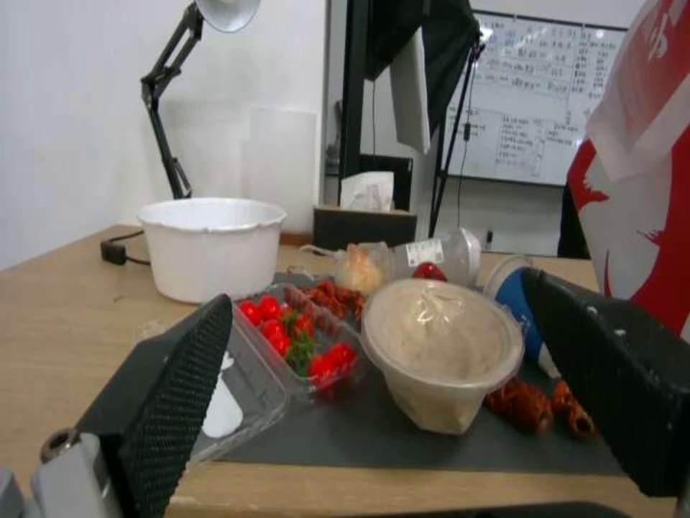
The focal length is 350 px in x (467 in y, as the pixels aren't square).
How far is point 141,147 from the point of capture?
804mm

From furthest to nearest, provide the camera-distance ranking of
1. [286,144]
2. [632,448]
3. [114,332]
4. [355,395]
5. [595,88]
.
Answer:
[595,88], [286,144], [114,332], [355,395], [632,448]

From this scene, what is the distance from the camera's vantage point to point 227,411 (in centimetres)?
30.2

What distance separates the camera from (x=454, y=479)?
0.875ft

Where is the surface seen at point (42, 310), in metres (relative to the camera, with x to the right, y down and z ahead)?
(-0.395, 0.043, 0.444)

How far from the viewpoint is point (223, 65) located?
30.60 inches

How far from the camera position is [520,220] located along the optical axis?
3.048 m

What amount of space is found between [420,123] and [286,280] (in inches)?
35.05

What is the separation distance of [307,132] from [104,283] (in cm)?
44.2

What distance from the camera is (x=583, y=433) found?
1.006 ft

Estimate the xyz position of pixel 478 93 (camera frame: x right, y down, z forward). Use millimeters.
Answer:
(958, -939, 2542)

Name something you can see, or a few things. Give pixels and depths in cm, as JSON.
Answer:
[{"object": "white tub", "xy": [208, 244], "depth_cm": 46.4}, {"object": "lidded translucent bowl", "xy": [439, 352], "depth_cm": 36.3}]

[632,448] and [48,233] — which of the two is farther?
[48,233]

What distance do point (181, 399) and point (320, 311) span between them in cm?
34.6

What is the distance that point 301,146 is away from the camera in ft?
2.545

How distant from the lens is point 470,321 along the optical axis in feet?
1.259

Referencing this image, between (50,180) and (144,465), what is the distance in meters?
1.005

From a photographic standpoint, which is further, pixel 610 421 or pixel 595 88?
pixel 595 88
